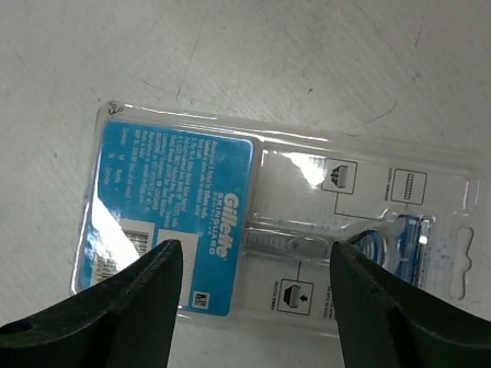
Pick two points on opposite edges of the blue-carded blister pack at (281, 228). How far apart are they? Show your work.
True size ≈ 18.8 cm
Endpoints: (86, 199), (472, 258)
Size in pixels = √((472 − 86)² + (258 − 199)²) = 390 px
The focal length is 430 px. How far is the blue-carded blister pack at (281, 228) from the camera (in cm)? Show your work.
Depth = focal length × true size ÷ size in pixels = 430 × 18.8 ÷ 390 = 20.7 cm
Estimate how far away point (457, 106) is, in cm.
21.6
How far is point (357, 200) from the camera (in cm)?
21.5
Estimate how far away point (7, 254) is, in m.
0.22
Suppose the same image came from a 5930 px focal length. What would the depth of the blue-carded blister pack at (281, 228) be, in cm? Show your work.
Depth = focal length × true size ÷ size in pixels = 5930 × 18.8 ÷ 390 = 285.9 cm
